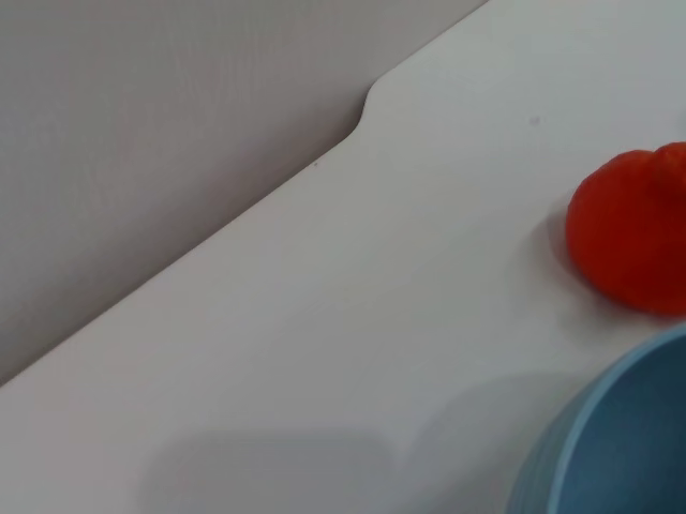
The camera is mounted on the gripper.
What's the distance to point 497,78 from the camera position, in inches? About 16.9 inches
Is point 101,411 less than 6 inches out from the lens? Nope
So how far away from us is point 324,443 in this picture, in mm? About 280 millimetres
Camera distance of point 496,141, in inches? About 15.5 inches
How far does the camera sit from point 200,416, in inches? About 11.4 inches
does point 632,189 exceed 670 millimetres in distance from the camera Nope
